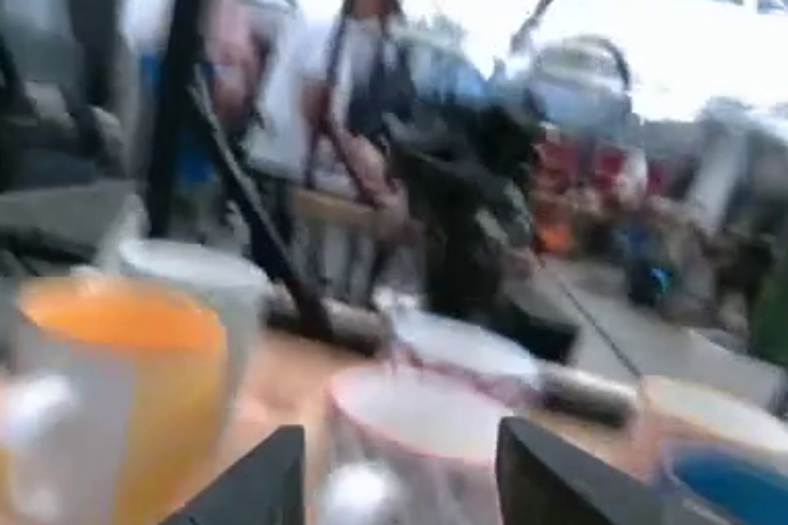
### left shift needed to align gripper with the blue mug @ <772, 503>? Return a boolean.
false

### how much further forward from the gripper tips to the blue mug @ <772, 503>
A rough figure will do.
15 cm

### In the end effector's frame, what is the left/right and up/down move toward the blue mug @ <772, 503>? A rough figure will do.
18 cm to the right, 11 cm down

